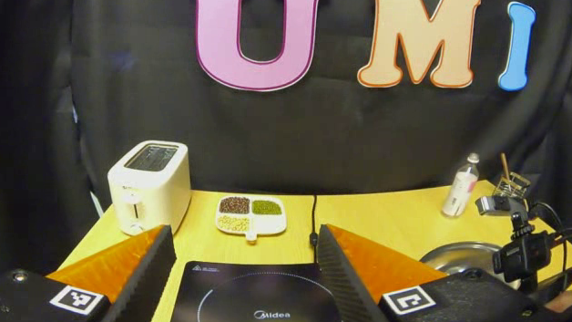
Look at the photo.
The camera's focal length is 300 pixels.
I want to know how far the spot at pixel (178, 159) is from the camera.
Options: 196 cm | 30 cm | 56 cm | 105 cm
56 cm
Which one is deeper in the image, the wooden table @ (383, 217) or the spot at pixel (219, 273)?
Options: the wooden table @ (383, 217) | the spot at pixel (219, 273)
the wooden table @ (383, 217)
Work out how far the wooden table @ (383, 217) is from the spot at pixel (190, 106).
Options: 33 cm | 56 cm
56 cm
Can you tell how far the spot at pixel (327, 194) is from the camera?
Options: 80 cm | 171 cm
80 cm
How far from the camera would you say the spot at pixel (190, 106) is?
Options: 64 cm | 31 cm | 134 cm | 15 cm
64 cm
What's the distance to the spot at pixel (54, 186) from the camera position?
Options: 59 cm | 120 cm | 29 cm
59 cm
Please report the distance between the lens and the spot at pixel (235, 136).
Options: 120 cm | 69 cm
69 cm
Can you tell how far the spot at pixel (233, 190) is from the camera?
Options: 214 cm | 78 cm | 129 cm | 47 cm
78 cm
